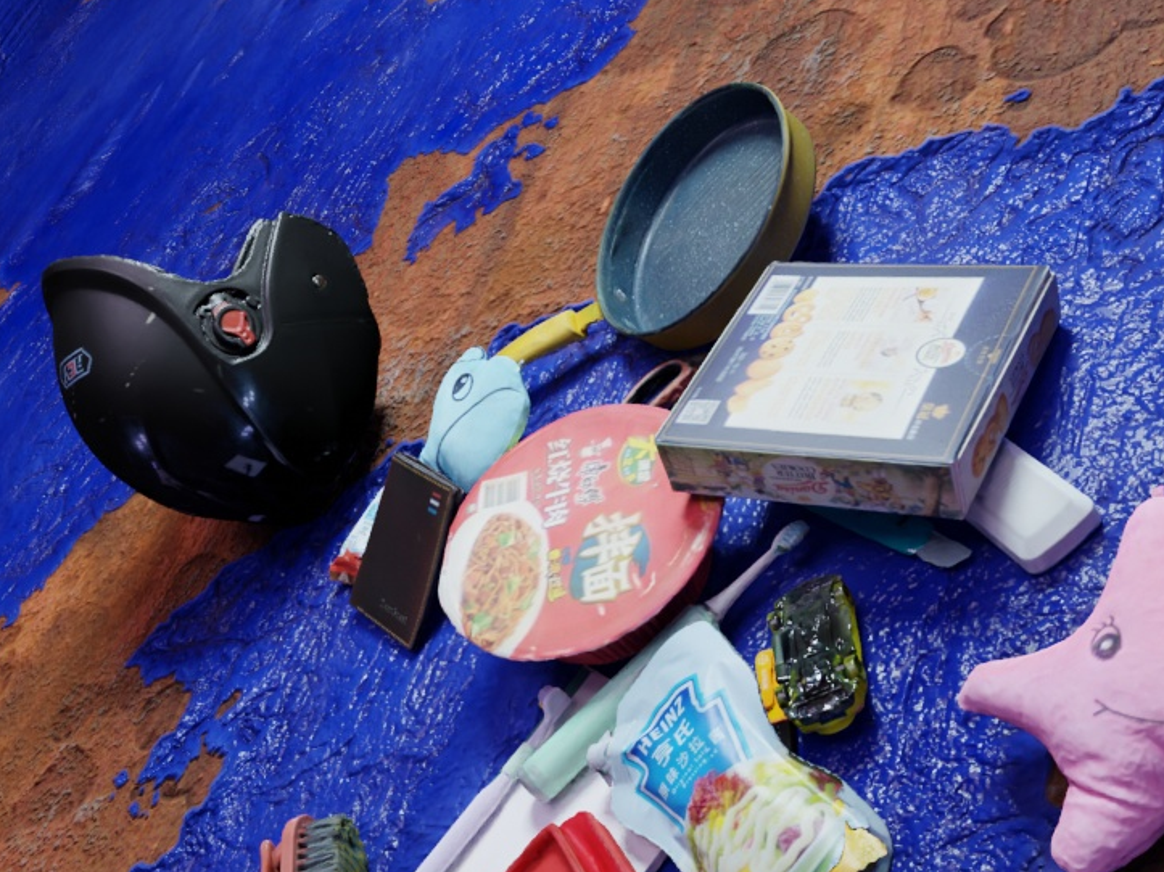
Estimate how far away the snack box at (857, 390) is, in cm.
85.5
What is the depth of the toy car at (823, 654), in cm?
80.3
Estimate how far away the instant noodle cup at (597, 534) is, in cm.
92.3
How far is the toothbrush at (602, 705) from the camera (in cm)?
85.9
